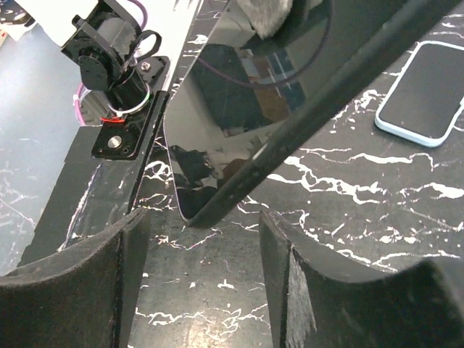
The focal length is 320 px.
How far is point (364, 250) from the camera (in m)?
0.30
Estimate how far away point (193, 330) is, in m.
0.30
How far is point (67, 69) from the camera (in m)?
0.56
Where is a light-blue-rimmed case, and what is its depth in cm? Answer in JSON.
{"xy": [394, 130], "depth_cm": 35.2}
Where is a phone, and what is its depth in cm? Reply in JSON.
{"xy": [420, 109], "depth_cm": 35.4}
